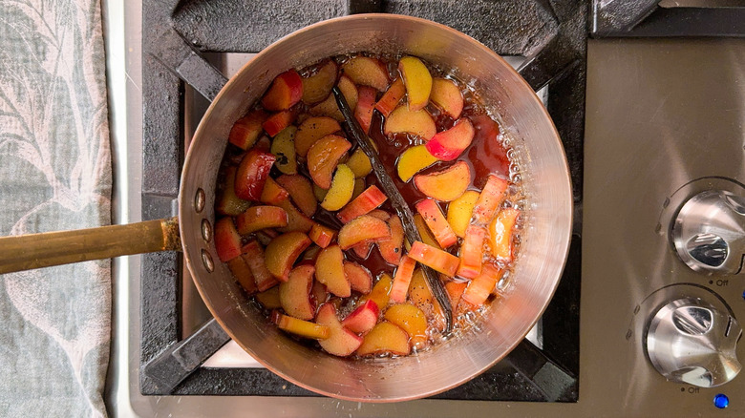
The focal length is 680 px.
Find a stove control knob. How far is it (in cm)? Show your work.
Pixel: (693, 343)
Endpoints: (649, 321), (741, 366)
Size in pixels = sqrt((741 - 649)**2 + (366 - 321)**2) = 102 px
True size ~ 5.8 cm
Depth = focal length * true size / size in pixels = 680 * 5.8 / 102 = 38.7 cm
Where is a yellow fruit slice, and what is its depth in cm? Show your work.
Pixel: (415, 81)
Endpoints: (410, 56), (421, 108)
Size in pixels = sqrt((421 - 410)**2 + (108 - 56)**2) = 53 px
True size ~ 3.1 cm
Depth = focal length * true size / size in pixels = 680 * 3.1 / 53 = 39.8 cm
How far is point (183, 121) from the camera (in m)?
0.394
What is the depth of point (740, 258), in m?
0.370
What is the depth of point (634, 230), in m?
0.410
